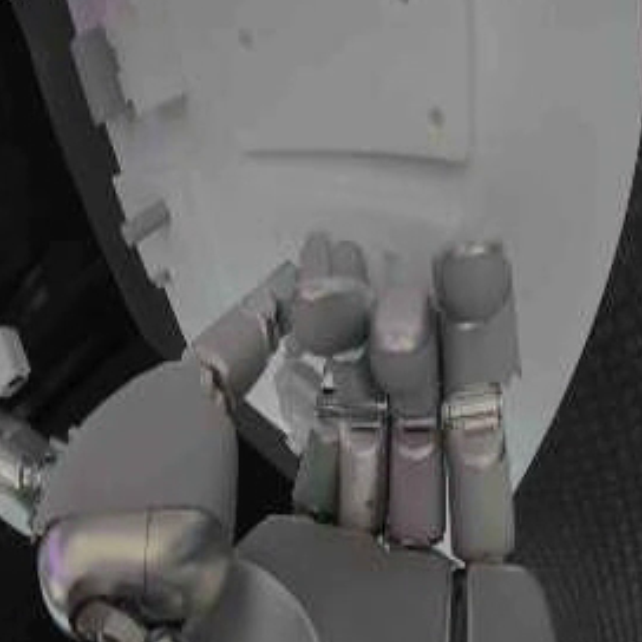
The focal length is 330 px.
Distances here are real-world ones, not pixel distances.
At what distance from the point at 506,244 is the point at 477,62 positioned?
4.8 centimetres

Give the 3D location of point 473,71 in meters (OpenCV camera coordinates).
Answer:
(0.046, -0.058, 0.079)

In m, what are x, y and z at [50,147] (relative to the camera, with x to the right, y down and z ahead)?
(-0.711, -0.386, 0.621)

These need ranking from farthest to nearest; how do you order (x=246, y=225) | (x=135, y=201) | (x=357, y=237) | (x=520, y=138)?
(x=135, y=201)
(x=246, y=225)
(x=357, y=237)
(x=520, y=138)

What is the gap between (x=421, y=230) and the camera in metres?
0.111

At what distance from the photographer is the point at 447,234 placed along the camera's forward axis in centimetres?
10.5

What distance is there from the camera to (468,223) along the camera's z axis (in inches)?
4.10

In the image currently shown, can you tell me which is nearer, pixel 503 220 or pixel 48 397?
pixel 503 220

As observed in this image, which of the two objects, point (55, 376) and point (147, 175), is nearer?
point (147, 175)

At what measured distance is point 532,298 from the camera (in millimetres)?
100

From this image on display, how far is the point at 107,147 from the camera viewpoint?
0.287 m

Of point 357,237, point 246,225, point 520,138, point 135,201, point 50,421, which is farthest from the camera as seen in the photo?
point 50,421

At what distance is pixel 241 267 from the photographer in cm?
21.2

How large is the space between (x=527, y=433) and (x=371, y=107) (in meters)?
0.126

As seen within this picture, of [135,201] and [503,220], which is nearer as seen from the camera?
[503,220]

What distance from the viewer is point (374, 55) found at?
0.291 feet

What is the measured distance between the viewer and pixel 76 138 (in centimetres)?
35.2

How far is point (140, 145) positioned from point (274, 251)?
6.29 inches

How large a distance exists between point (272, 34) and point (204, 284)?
184 mm

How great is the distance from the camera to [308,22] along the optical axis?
95 mm

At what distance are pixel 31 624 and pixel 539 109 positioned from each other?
1207 mm

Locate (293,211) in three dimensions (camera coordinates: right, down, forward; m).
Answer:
(-0.013, -0.043, 0.152)

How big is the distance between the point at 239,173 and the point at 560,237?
15.0cm
